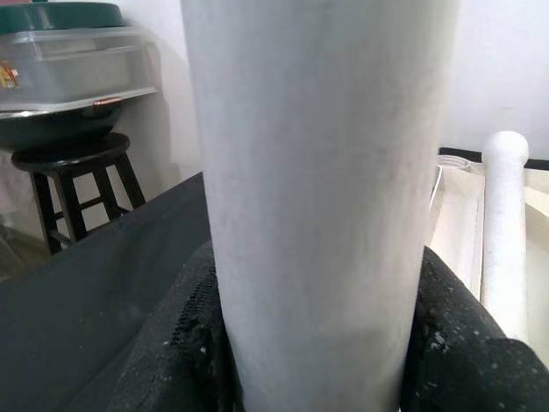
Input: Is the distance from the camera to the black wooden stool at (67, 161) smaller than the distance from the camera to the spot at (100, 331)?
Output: no
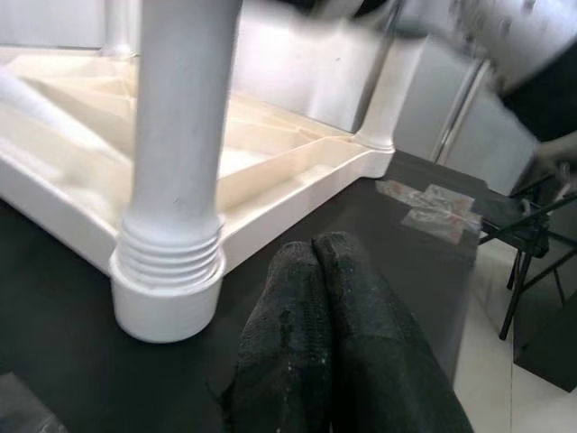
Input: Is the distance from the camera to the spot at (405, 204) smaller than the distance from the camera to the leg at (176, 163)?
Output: no
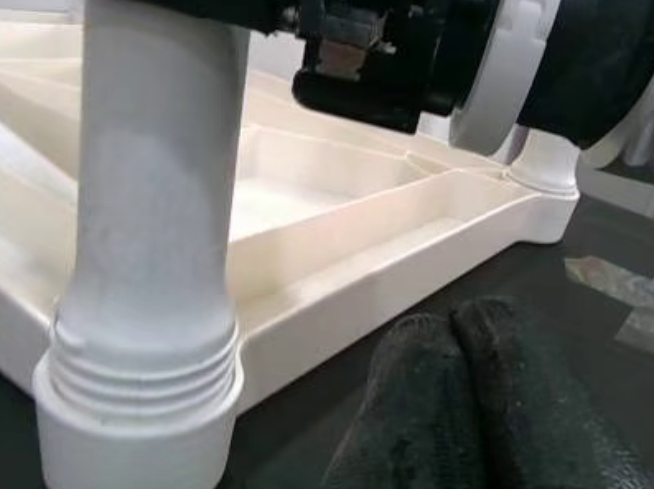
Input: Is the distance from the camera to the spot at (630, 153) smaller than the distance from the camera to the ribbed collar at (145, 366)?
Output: yes
